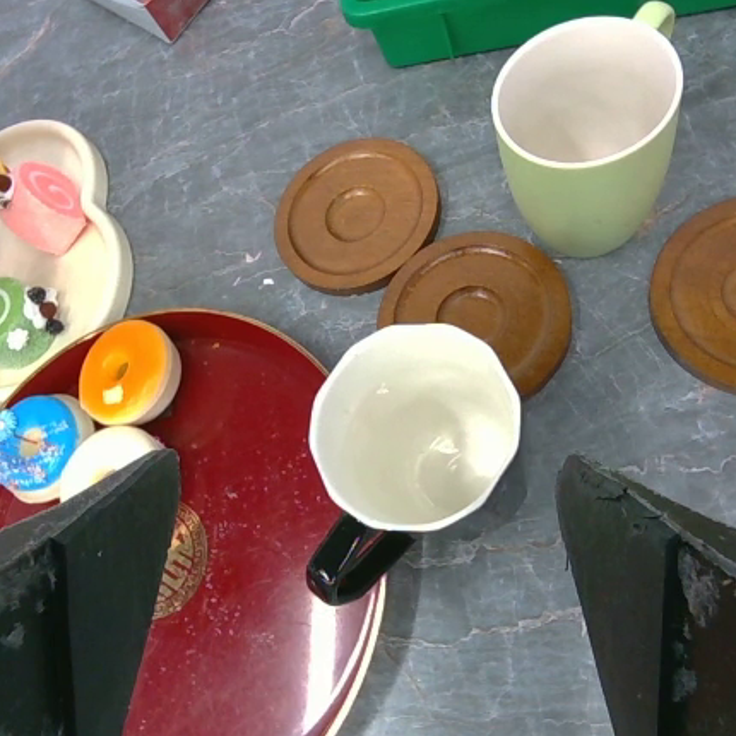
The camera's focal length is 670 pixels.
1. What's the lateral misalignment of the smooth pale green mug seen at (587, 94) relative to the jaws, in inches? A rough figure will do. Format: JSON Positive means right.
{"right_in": 4}
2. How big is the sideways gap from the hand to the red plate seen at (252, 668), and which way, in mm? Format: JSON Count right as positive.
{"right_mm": -62}
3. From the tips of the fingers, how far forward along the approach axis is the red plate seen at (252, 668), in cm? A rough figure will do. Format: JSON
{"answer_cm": 3}
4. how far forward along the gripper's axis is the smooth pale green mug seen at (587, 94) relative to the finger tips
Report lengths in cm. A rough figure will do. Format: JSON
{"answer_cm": 25}
